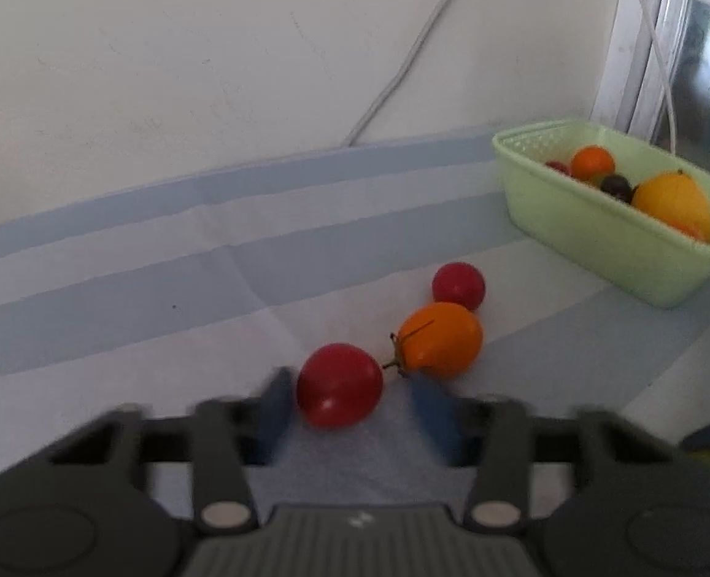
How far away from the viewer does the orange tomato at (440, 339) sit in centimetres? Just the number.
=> 16.5
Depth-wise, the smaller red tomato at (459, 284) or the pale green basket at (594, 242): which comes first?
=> smaller red tomato
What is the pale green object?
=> It is a plastic basket.
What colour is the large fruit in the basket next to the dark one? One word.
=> Yellow
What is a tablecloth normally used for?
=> It is used to cover and protect a table.
